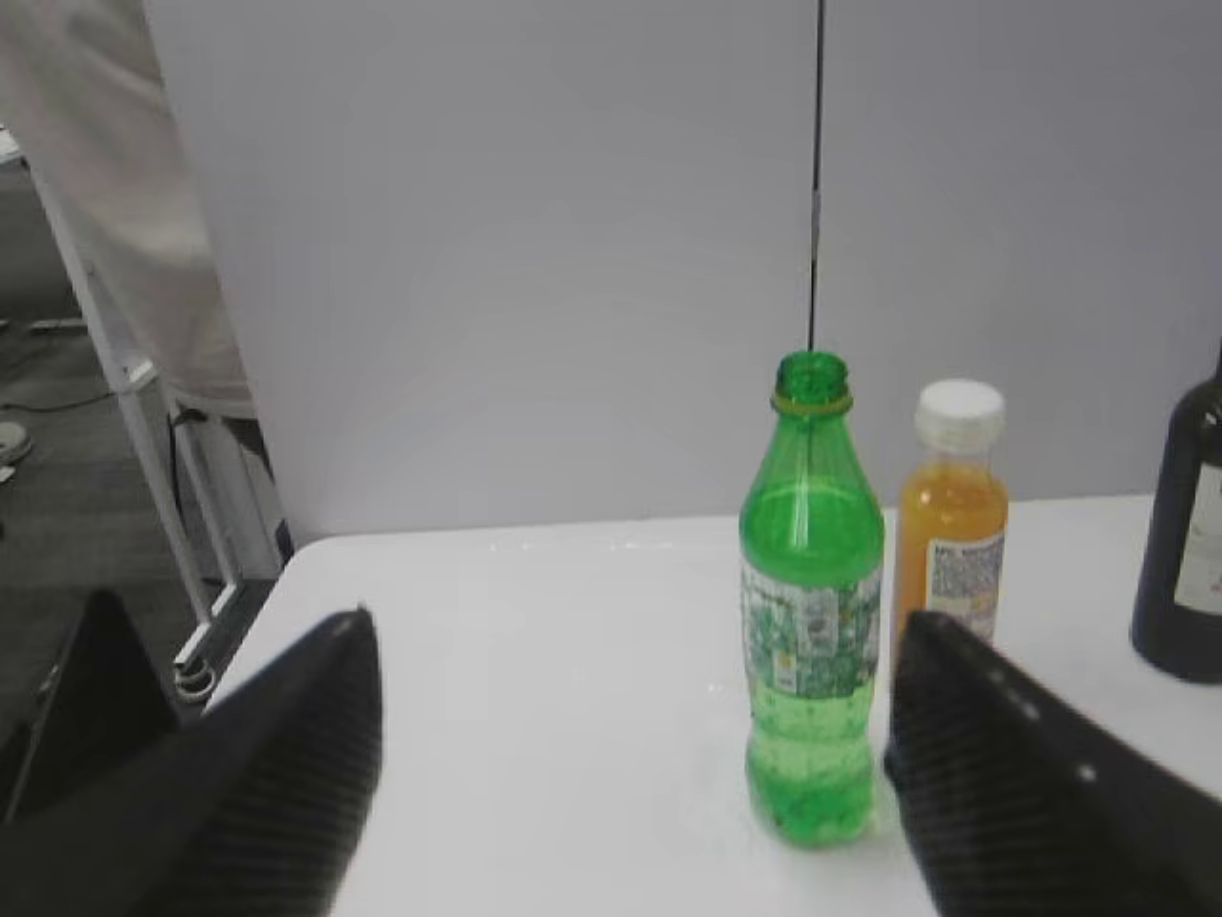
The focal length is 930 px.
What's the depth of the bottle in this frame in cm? 38.4 cm
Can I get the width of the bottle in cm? 5.7 cm
